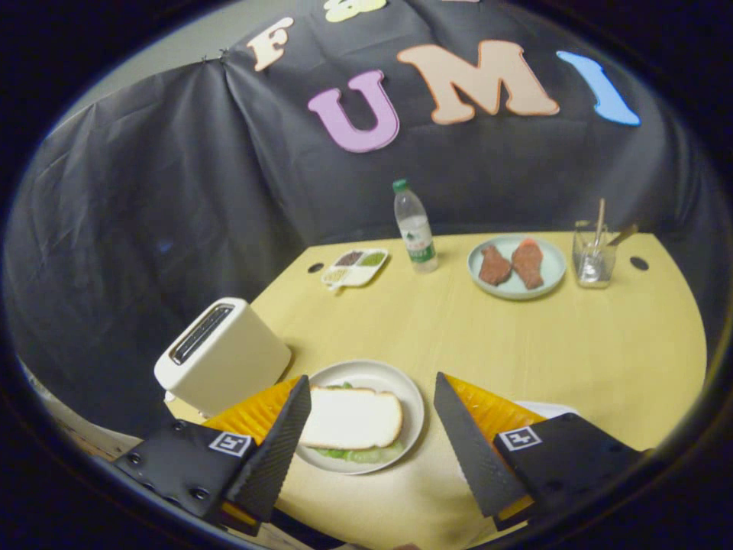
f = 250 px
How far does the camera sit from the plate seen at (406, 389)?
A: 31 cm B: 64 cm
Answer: A
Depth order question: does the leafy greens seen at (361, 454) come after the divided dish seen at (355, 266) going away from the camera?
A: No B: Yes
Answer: A
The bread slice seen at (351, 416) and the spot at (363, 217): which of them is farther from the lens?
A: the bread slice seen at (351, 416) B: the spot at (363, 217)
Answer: B
